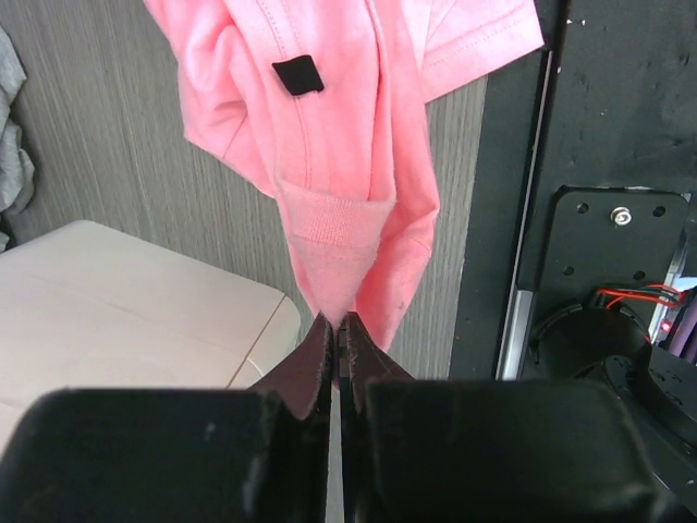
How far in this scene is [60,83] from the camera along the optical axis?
276 mm

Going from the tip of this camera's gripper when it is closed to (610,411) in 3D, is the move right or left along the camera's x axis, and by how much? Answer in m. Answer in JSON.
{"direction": "right", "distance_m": 0.024}

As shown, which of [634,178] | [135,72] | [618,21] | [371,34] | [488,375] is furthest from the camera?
[488,375]

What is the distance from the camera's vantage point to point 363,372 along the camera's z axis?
0.295 feet

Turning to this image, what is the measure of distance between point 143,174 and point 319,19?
18.0cm

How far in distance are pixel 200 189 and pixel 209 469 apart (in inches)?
11.16

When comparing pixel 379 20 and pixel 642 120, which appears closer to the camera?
pixel 379 20

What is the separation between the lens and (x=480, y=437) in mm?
32

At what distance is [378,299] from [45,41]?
272 mm

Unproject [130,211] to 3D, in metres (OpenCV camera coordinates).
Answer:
(-0.159, -0.038, 0.308)

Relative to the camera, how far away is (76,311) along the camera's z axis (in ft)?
0.781

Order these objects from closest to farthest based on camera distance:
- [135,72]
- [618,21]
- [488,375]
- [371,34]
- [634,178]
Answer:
1. [371,34]
2. [618,21]
3. [634,178]
4. [135,72]
5. [488,375]

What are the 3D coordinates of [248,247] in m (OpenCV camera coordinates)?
(-0.071, -0.011, 0.303)

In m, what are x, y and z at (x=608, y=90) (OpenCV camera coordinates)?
(0.137, -0.091, 0.223)

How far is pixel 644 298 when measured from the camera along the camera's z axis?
10.31 inches

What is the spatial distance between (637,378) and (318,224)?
142mm

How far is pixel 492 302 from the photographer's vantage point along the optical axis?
0.966 ft

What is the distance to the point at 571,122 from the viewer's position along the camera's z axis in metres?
0.234

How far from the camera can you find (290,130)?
0.572 ft

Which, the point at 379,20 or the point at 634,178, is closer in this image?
the point at 379,20

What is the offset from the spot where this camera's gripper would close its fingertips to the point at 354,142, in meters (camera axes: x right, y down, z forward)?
(0.005, -0.066, 0.020)

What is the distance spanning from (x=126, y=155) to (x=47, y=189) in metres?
0.077

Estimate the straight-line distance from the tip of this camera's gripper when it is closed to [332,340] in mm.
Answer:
35

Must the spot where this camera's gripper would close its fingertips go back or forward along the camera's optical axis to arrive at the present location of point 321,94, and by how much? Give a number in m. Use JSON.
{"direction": "forward", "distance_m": 0.026}

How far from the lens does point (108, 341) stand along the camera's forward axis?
0.226m

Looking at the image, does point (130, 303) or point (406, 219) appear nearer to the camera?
point (406, 219)

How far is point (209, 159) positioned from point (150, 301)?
3.87 inches
